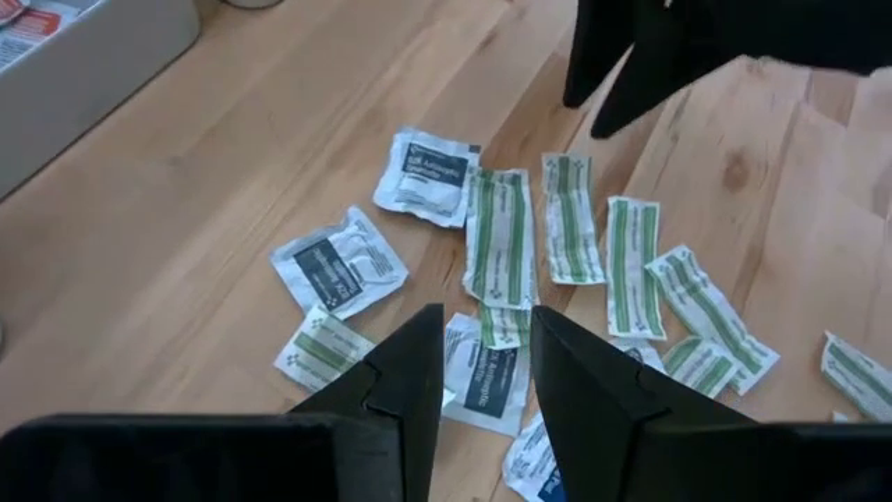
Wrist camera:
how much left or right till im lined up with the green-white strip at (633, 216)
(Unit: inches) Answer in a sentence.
Centering the tool tip on the green-white strip at (633, 216) calls for a sideways translation of 4.1 inches right.
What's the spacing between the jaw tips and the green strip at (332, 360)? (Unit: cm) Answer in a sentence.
Right now, the green strip at (332, 360) is 13.0 centimeters from the gripper tips.
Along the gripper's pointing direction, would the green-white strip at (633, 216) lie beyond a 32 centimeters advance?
Nope
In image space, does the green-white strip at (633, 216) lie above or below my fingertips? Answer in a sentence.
The green-white strip at (633, 216) appears above the fingertips in the photo.
